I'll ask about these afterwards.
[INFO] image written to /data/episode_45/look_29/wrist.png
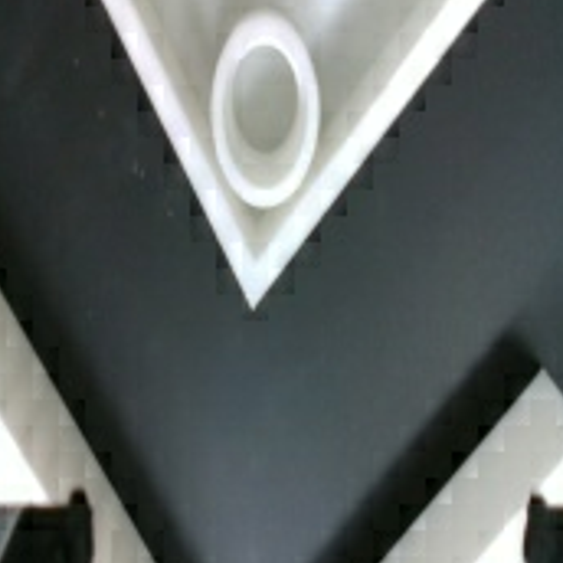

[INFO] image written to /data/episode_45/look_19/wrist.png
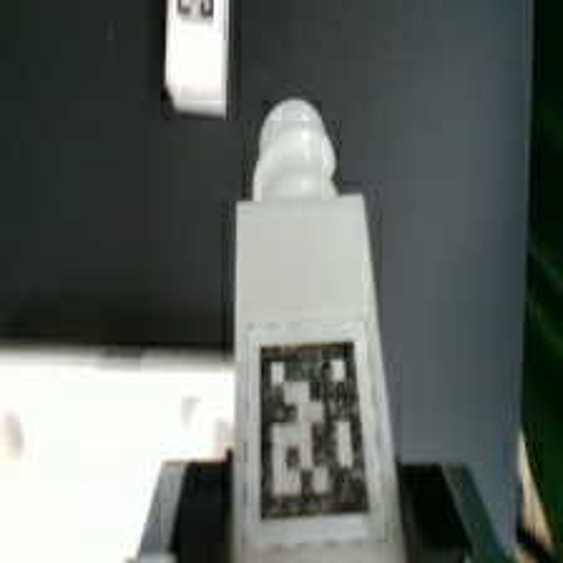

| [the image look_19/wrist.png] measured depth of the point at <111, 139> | 236 millimeters |
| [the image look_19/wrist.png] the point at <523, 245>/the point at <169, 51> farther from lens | the point at <523, 245> |
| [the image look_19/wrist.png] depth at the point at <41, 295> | 232 millimeters |
